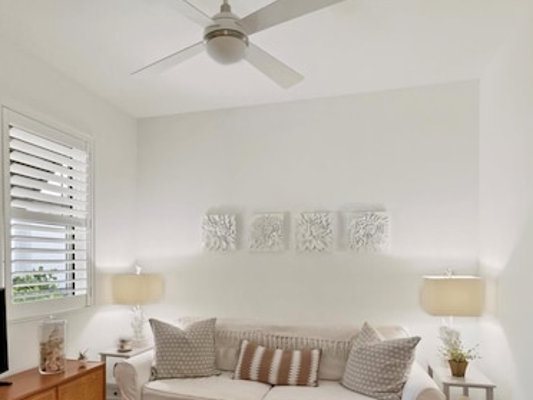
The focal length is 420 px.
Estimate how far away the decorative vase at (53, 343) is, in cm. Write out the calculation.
Edge pixels: (52, 318), (52, 374)
Real size ~ 35.9 cm
Apparent size = 374 - 318 = 56 px
Distance = focal length * real size / apparent size = 420 * 35.9 / 56 = 269.2 cm
